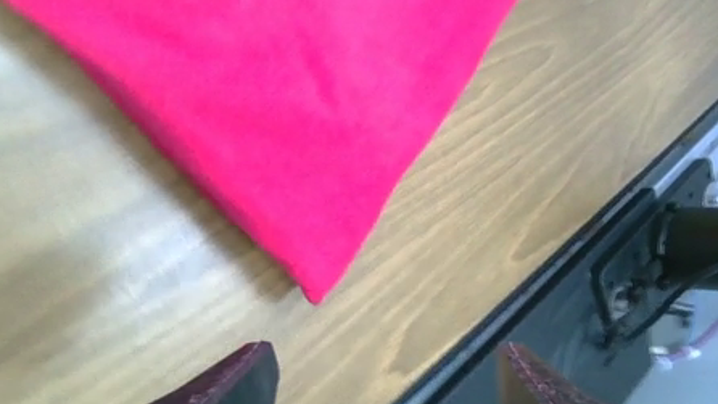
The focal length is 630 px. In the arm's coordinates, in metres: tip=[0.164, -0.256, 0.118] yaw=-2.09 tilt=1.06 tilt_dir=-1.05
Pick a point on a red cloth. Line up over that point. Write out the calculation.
Red cloth: pixel (288, 36)
Where the gripper would land: (189, 323)
Offset right in the image ~ 0.031 m
Offset up in the image ~ 0.107 m
Image right, in the arm's axes = (cos(yaw), sin(yaw)) = (cos(-2.09), sin(-2.09)) = (-0.496, -0.868)
Image up, in the arm's axes = (-sin(yaw), cos(yaw)) = (0.868, -0.496)
Move = offset right * image right + offset up * image up = 0.031 * (-0.496, -0.868) + 0.107 * (0.868, -0.496) = (0.077, -0.080) m
Goal = tip + move = (0.164, -0.256) + (0.077, -0.080) = (0.241, -0.336) m
Length of the move = sqrt(0.077**2 + (-0.080)**2) = 0.111 m
Already lined up (within 0.02 m)? 0.111 >= 0.02, so no
